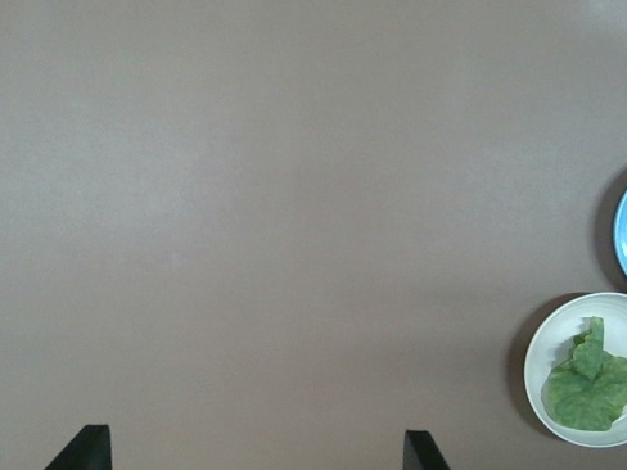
less depth (the point at (77, 453) vs the point at (190, 304)) - the point at (77, 453)
the point at (221, 256) range from camera - 62 cm
the point at (46, 64) depth value - 61 cm
lens-to-point at (560, 171) distance - 64 cm
true distance the point at (560, 171) to the point at (190, 304) - 49 cm
estimated depth of the point at (608, 461) - 65 cm
the point at (608, 461) / the point at (77, 453) distance - 74 cm
